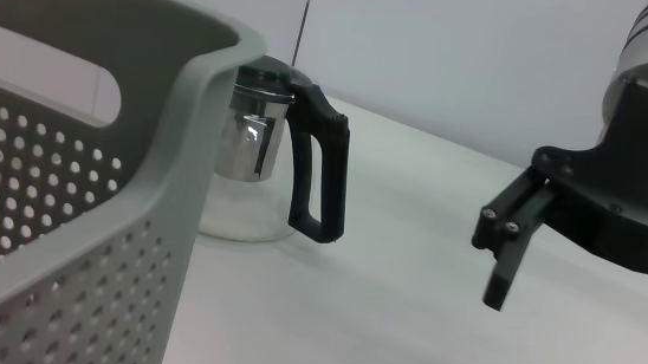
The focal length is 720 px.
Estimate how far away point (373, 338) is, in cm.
44.7
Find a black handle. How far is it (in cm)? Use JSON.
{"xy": [311, 116], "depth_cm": 47.7}
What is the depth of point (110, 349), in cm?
22.8
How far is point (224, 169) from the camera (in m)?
0.504
